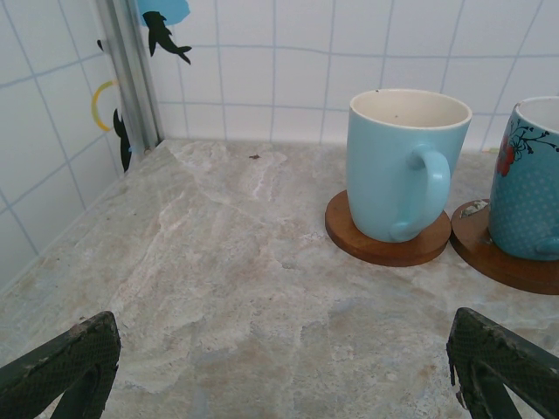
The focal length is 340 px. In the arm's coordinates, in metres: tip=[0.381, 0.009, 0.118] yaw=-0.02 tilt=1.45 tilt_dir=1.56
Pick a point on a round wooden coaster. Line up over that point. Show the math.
Round wooden coaster: pixel (414, 252)
Spot straight below the gripper: below the picture
Error right in the picture: about 0.104 m
Error up in the picture: about 0.146 m
Picture right, in the arm's axes = (cos(yaw), sin(yaw)) = (cos(-0.02), sin(-0.02)) = (1.000, -0.020)
Picture up, in the arm's axes = (-sin(yaw), cos(yaw)) = (0.020, 1.000)
Move = error right * picture right + error up * picture up = 0.104 * (1.000, -0.020) + 0.146 * (0.020, 1.000) = (0.107, 0.144) m
Target = tip + move = (0.381, 0.009) + (0.107, 0.144) = (0.488, 0.153) m
Length of the move = sqrt(0.107^2 + 0.144^2) = 0.179 m
Already lined up (within 0.02 m)? 0.179 >= 0.02, so no
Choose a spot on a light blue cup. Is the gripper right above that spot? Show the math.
Light blue cup: pixel (406, 134)
Spot straight below the gripper: below the picture
Error right in the picture: about 0.077 m
Error up in the picture: about 0.142 m
Picture right, in the arm's axes = (cos(yaw), sin(yaw)) = (cos(-0.02), sin(-0.02)) = (1.000, -0.020)
Picture up, in the arm's axes = (-sin(yaw), cos(yaw)) = (0.020, 1.000)
Move = error right * picture right + error up * picture up = 0.077 * (1.000, -0.020) + 0.142 * (0.020, 1.000) = (0.080, 0.140) m
Target = tip + move = (0.381, 0.009) + (0.080, 0.140) = (0.461, 0.149) m
Length of the move = sqrt(0.080^2 + 0.140^2) = 0.161 m
Lined up (within 0.02 m)? 0.161 >= 0.02, so no
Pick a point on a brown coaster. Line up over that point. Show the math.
Brown coaster: pixel (536, 277)
Spot straight below the gripper: below the picture
Error right in the picture: about 0.185 m
Error up in the picture: about 0.118 m
Picture right, in the arm's axes = (cos(yaw), sin(yaw)) = (cos(-0.02), sin(-0.02)) = (1.000, -0.020)
Picture up, in the arm's axes = (-sin(yaw), cos(yaw)) = (0.020, 1.000)
Move = error right * picture right + error up * picture up = 0.185 * (1.000, -0.020) + 0.118 * (0.020, 1.000) = (0.187, 0.114) m
Target = tip + move = (0.381, 0.009) + (0.187, 0.114) = (0.568, 0.123) m
Length of the move = sqrt(0.187^2 + 0.114^2) = 0.219 m
Already lined up (within 0.02 m)? 0.219 >= 0.02, so no
